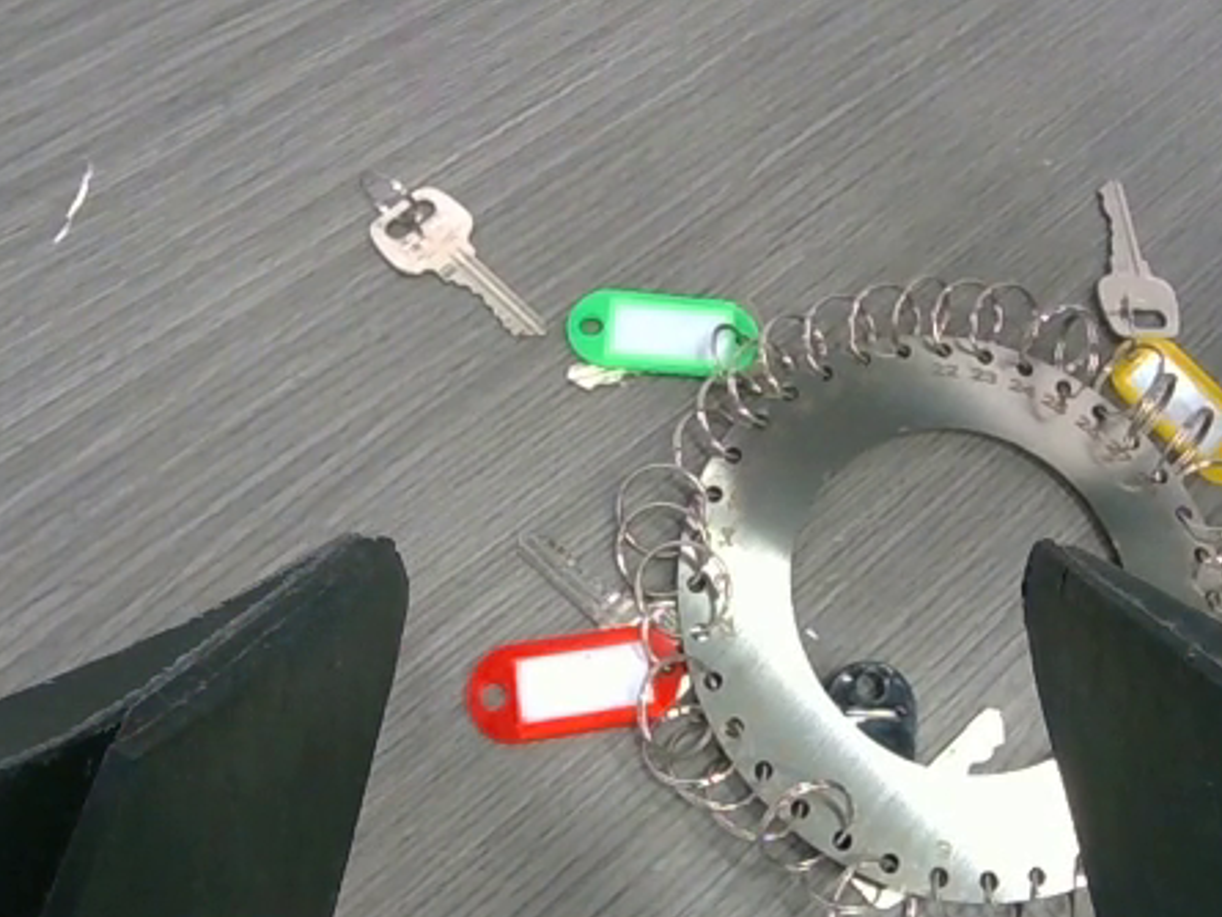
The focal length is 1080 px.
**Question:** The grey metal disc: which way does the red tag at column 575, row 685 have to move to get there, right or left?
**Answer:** right

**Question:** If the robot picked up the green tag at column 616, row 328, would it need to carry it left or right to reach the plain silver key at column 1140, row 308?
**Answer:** right

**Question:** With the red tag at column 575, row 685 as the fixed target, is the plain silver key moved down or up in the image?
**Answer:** down

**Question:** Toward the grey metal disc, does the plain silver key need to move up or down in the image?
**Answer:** down

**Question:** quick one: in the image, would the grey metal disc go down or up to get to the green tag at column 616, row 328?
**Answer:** up

